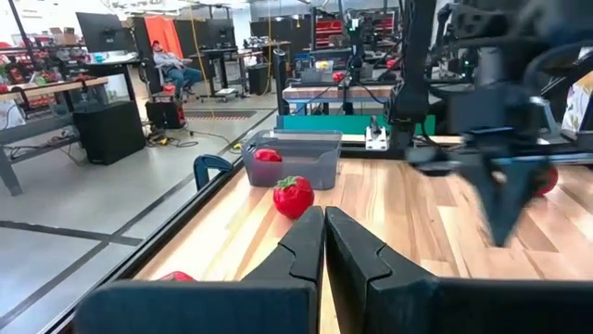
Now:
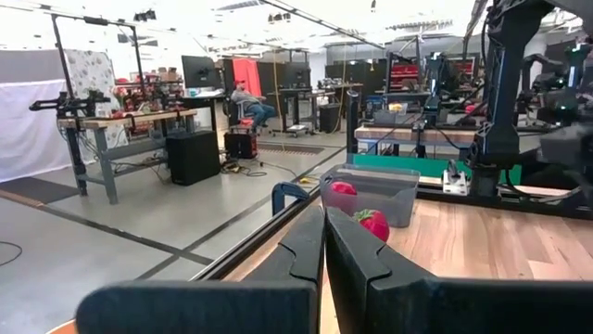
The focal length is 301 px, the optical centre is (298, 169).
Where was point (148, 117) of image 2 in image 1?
[44, 89]
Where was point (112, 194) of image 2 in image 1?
[13, 184]
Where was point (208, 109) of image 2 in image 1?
[121, 77]
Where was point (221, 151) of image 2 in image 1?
[145, 123]
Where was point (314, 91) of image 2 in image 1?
[240, 51]
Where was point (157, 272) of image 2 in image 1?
[84, 263]
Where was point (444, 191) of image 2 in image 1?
[366, 148]
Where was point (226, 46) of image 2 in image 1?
[135, 2]
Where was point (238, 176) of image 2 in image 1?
[167, 148]
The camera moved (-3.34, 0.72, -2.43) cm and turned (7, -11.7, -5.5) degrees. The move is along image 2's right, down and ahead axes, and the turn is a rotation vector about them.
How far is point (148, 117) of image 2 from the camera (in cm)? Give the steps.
Same point in image 1: (44, 89)
Lens distortion: small
Corrected for the turn = (44, 89) rotated by (-7, 11.7, 5.5) degrees = (145, 117)
Shift in x = 145 - 148 = -3 px, too small to triangulate
Depth by eye ~ 330.1 cm
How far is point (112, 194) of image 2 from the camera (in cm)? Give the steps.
Same point in image 1: (13, 184)
Lens distortion: small
Corrected for the turn = (13, 184) rotated by (-7, 11.7, 5.5) degrees = (109, 195)
Shift in x = 109 - 112 = -3 px, too small to triangulate
Depth by eye ~ 323.2 cm
